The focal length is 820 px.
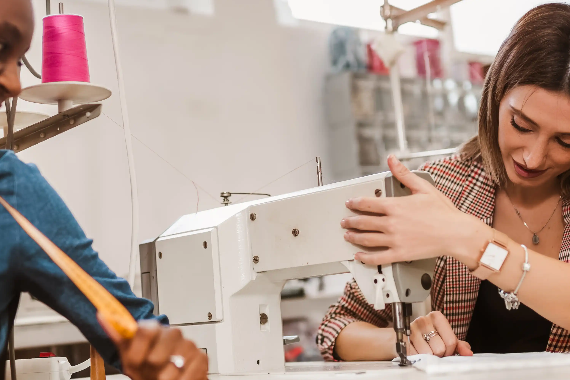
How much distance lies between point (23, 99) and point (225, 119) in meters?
2.18

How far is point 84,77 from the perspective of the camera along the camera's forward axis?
1.63 metres

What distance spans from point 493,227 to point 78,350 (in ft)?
6.66

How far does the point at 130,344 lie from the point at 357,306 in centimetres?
95

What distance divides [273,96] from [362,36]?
27.2 inches

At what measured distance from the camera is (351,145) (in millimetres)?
4156

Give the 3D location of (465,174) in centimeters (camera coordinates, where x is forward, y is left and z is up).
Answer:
(182, -39, 3)

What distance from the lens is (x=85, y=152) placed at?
3.32 m

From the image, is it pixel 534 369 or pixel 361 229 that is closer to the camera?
pixel 534 369

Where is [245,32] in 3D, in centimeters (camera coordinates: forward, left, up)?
(399, 20, 76)

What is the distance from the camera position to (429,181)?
1.39m

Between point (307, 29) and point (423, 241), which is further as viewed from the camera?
point (307, 29)

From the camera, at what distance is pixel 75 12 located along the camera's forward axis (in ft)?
10.9

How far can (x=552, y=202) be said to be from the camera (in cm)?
178

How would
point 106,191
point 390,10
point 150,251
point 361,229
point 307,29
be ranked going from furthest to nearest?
point 307,29, point 106,191, point 390,10, point 150,251, point 361,229

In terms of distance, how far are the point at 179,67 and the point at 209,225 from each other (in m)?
2.39

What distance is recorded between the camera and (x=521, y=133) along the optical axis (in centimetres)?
164

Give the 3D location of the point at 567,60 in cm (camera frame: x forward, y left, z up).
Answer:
(160, -53, 24)

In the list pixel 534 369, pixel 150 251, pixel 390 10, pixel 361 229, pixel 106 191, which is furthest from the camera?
pixel 106 191

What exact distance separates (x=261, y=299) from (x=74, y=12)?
88.5 inches

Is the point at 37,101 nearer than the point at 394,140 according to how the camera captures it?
Yes

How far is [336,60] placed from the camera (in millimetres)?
4305

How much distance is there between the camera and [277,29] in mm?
4129
